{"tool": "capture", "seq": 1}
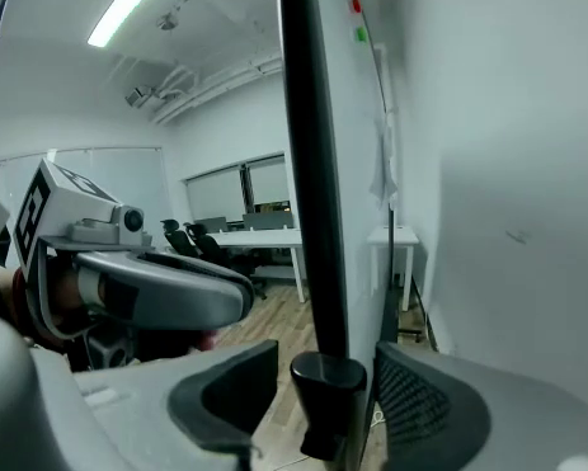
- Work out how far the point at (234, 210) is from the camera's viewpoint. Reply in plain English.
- That's 3.52 m.
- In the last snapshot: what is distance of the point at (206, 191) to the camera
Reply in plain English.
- I'd say 3.60 m.
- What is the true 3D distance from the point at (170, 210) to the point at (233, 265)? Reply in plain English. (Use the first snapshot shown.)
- That's roughly 2.14 m.
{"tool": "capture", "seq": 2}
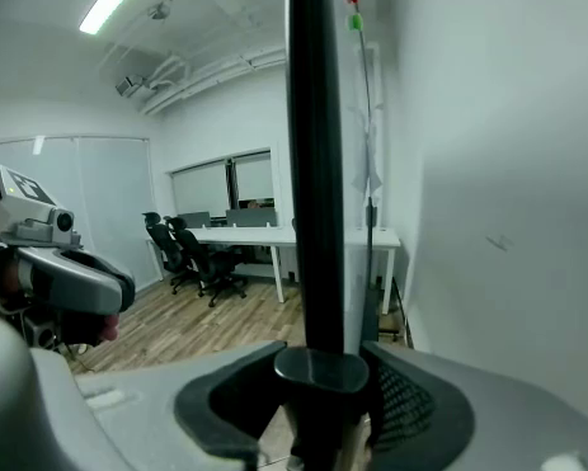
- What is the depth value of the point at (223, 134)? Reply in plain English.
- Its depth is about 2.94 m.
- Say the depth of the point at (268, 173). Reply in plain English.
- Somewhere near 3.00 m.
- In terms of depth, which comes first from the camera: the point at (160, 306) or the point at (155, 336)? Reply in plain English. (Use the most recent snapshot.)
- Closer: the point at (155, 336)
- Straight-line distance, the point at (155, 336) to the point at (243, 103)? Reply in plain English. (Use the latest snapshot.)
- About 3.41 m apart.
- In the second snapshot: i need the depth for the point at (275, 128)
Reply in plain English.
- 2.70 m, roughly.
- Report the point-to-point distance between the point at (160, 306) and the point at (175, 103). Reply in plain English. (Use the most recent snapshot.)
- Straight line: 3.50 m.
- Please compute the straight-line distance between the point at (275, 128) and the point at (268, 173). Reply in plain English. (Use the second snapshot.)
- It's about 0.68 m.
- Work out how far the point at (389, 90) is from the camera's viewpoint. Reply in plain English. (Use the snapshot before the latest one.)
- I'd estimate 2.03 m.
